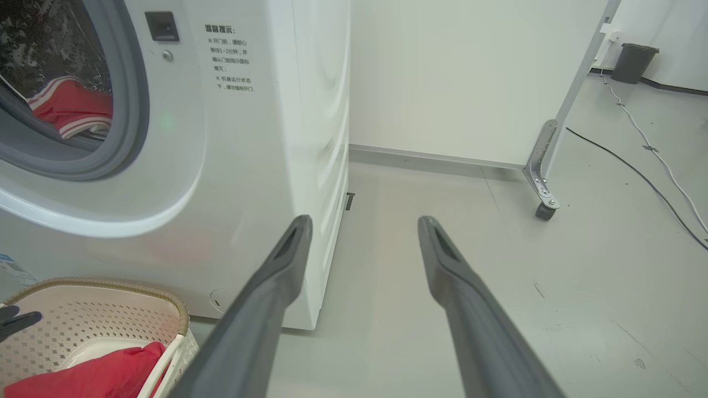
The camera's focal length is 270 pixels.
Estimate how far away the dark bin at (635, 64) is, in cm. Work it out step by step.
True span ≈ 20.5 cm
Endpoints: (619, 58), (646, 68)
Apparent span = sqrt((646 - 619)^2 + (68 - 58)^2) = 29 px
Distance = focal length * true span / apparent span = 270 * 20.5 / 29 = 190.9 cm
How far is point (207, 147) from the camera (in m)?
0.252
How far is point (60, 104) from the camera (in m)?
0.342
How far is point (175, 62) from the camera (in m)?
0.221
